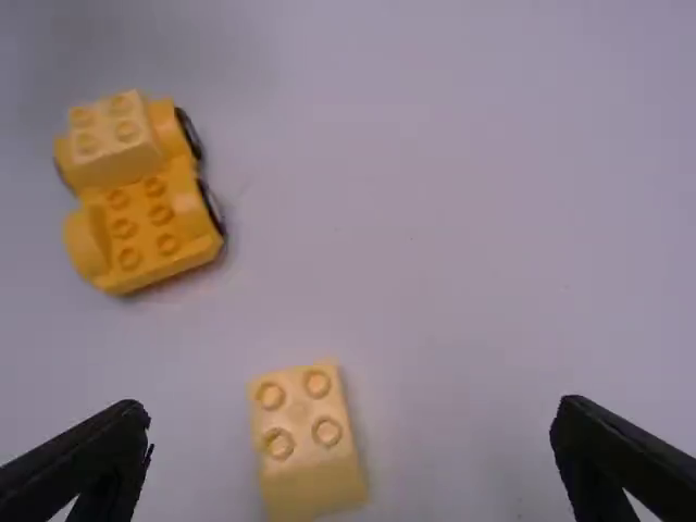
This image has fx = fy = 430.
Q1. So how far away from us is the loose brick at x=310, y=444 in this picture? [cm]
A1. 14

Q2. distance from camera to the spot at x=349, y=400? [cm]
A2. 16

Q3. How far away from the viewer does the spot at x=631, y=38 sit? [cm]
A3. 25

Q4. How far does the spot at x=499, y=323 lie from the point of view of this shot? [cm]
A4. 17

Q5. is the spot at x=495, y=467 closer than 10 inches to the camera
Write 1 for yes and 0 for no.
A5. 1

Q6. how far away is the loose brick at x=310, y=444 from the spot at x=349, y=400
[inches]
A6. 1

